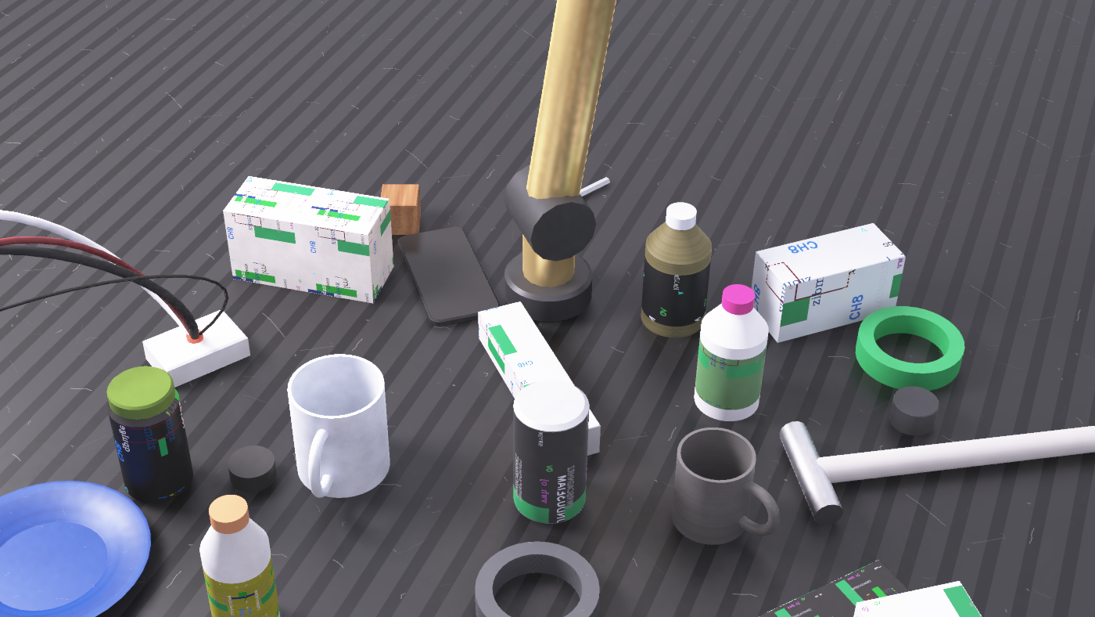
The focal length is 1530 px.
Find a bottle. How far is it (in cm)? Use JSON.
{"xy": [676, 274], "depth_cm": 153.6}
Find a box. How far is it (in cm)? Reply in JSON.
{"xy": [826, 281], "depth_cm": 155.4}
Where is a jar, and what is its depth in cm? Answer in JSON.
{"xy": [149, 434], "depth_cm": 133.6}
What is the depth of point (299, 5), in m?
2.142
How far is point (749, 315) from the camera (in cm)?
143.4
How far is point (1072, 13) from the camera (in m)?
2.152
